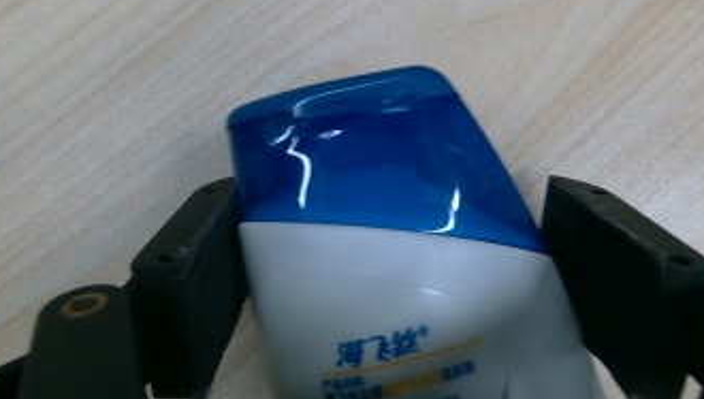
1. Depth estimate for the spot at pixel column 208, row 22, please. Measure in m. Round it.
0.11
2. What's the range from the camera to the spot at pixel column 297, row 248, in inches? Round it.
3
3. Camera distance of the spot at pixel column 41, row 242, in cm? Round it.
11
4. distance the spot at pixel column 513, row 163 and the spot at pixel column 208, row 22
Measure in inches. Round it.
3
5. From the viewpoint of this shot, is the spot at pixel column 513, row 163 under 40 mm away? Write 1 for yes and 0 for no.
0
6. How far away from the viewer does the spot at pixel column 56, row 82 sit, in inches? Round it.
4
